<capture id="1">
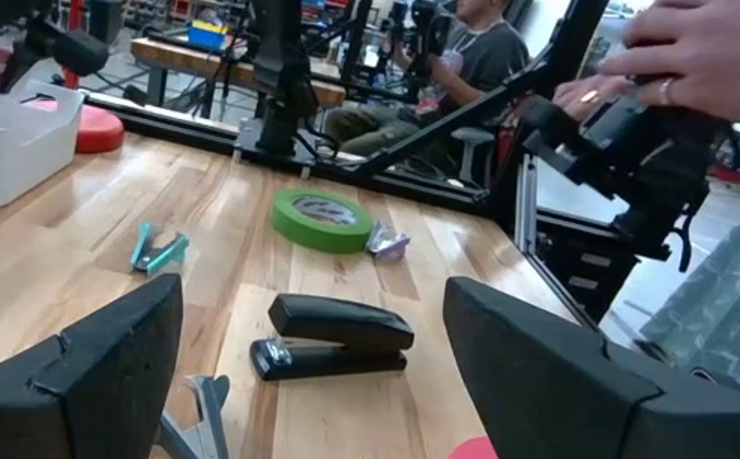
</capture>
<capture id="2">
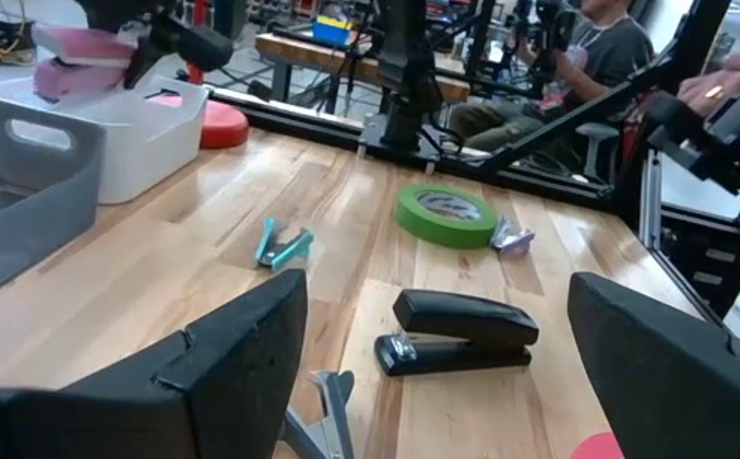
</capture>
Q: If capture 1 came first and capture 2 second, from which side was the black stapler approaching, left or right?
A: left
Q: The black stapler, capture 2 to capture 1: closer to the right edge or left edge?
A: left edge
